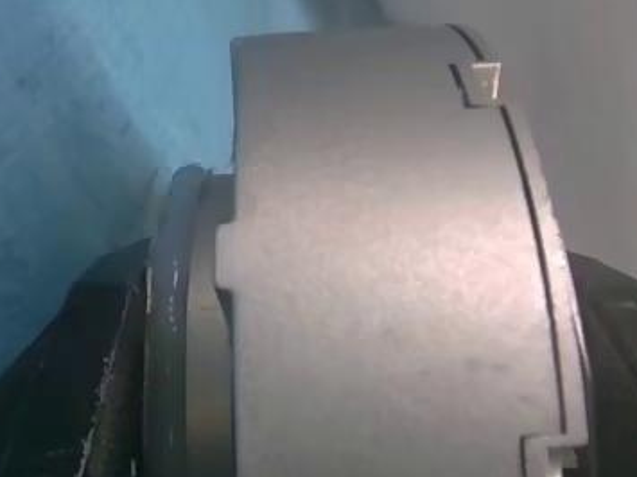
[request] what is distance of point <490, 416> to the camera
[reply] 2.5 inches.
[request] Give me the range from the camera to point <497, 404>.
[reply] 2.5 inches.
[request] which of point <316, 217> and point <38, 253> does the camera see from farther away
[reply] Point <38, 253>.
[request] At what distance from the camera does point <614, 443> appear?
[reply] 2.9 inches.
